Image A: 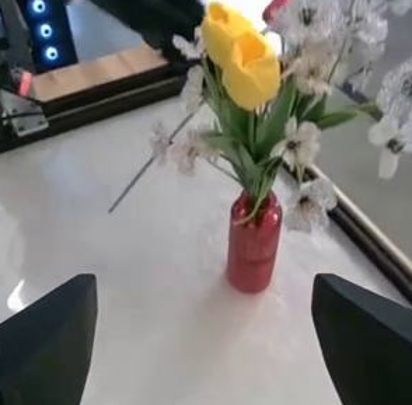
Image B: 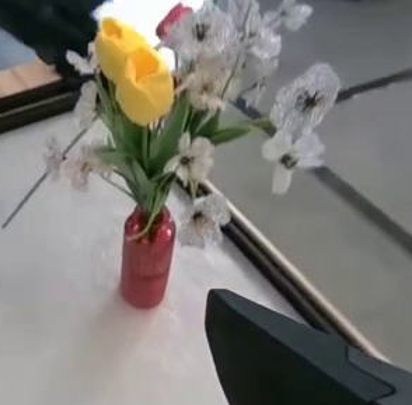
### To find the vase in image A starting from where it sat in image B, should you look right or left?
Right.

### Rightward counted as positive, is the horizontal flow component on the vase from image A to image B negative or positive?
Negative.

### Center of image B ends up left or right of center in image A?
Right.

